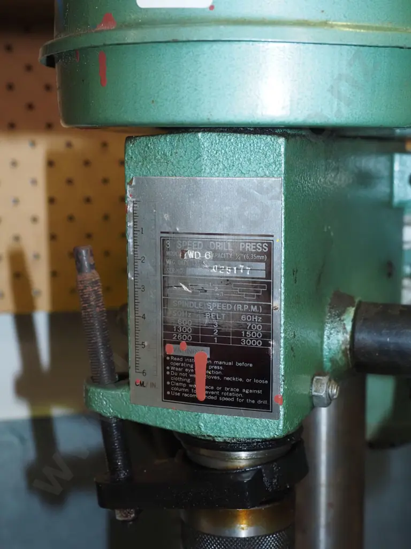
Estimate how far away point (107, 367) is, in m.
0.31
